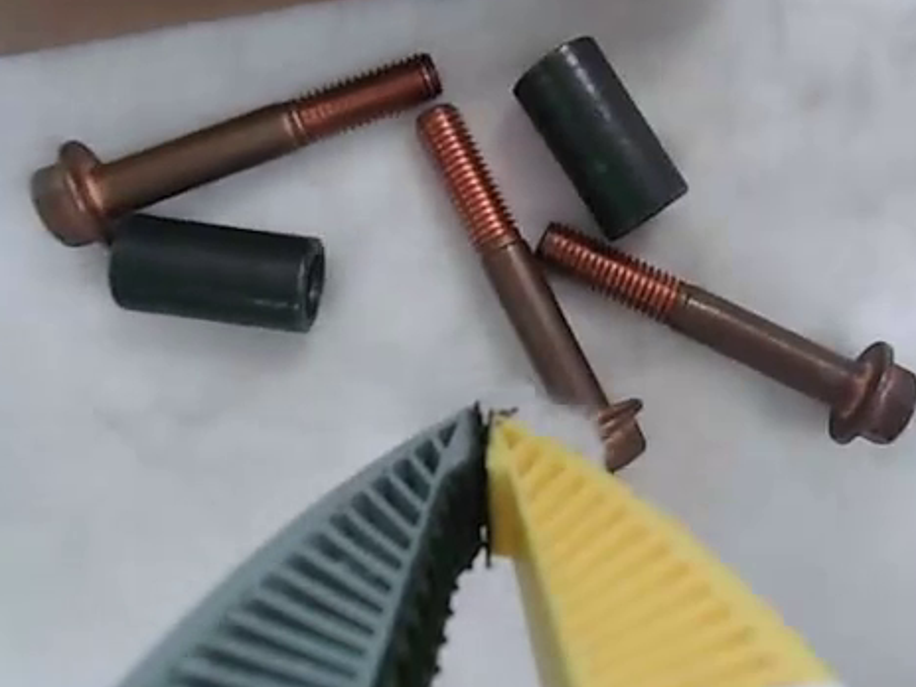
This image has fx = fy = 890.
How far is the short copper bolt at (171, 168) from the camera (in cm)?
16.2
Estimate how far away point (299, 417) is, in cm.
17.7
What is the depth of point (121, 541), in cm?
17.5
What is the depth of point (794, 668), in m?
0.085
